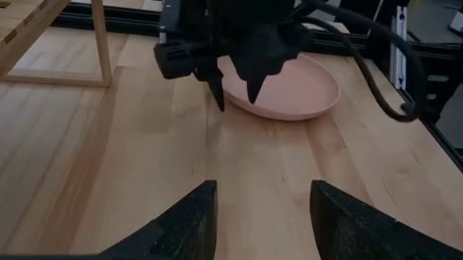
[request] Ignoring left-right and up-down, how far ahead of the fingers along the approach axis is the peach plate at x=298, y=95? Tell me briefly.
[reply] About 39.8cm, forward only.
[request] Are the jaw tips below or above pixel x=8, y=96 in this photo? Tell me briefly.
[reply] The jaw tips appear below pixel x=8, y=96 in the photo.
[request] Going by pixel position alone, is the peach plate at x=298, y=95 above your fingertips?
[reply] Yes.
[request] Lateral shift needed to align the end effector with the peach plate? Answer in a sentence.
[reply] That's 7.9cm to the right.
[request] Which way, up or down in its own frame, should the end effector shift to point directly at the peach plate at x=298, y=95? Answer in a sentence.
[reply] You'd move down.
